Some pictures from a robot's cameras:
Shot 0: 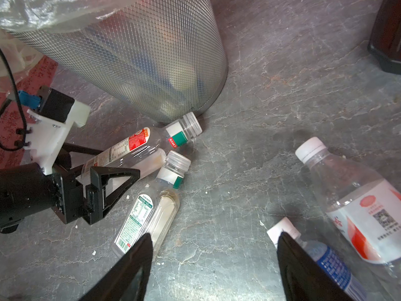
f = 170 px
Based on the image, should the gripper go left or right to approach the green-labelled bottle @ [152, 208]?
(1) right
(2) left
(2) left
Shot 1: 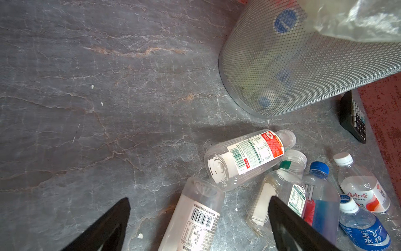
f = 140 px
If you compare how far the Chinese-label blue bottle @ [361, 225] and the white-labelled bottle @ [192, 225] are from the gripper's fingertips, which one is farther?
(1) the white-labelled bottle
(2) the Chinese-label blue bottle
(2) the Chinese-label blue bottle
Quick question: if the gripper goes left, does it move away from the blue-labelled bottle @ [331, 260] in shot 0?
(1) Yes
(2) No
(1) Yes
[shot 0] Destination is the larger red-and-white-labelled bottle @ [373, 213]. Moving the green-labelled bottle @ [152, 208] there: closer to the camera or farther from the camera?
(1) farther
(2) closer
(2) closer
